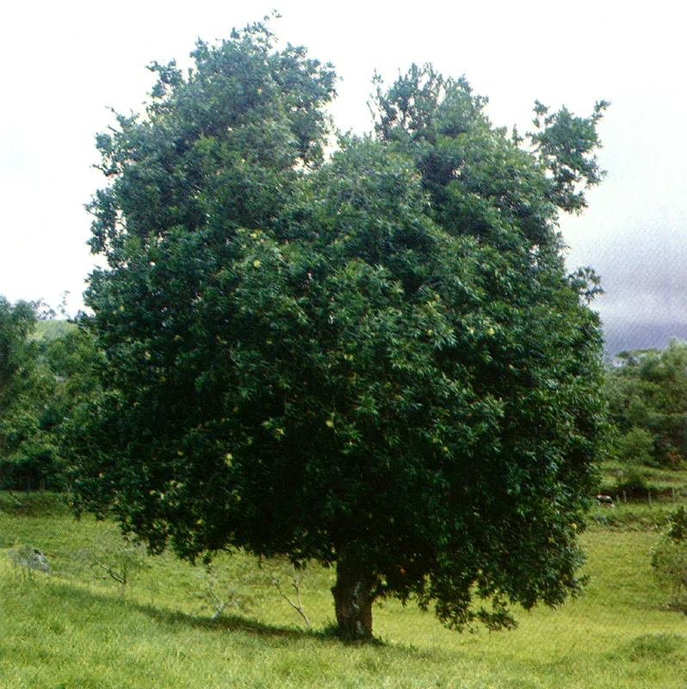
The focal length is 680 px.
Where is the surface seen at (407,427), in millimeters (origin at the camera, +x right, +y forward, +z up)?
(1310, 13836, -1696)

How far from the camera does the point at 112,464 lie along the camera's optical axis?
1755 cm

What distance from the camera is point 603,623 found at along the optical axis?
39.5m

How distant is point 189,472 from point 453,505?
6.09 metres

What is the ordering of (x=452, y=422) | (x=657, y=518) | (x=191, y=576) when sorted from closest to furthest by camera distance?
(x=452, y=422), (x=191, y=576), (x=657, y=518)

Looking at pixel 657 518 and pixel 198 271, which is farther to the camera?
pixel 657 518

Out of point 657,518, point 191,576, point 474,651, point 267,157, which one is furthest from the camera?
point 657,518

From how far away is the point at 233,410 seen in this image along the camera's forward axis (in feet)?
48.9

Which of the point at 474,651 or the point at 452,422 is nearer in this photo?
the point at 452,422

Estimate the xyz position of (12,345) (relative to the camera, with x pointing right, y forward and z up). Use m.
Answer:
(-26.87, 55.00, -0.10)

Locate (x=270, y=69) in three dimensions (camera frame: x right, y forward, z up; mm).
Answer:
(-1884, 17547, 7123)

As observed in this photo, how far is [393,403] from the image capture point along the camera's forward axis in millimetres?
13219

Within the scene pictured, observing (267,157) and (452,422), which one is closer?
(452,422)

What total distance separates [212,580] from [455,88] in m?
23.9

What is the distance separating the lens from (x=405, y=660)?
1505cm

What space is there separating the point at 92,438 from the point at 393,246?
923 centimetres

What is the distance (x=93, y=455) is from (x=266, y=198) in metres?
8.02

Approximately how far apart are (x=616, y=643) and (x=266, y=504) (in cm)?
2033

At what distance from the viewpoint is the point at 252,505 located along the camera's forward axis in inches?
601

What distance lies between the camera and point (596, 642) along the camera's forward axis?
3106 centimetres

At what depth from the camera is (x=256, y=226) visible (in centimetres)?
1592

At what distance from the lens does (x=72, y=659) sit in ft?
35.3

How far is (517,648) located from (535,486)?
737 inches
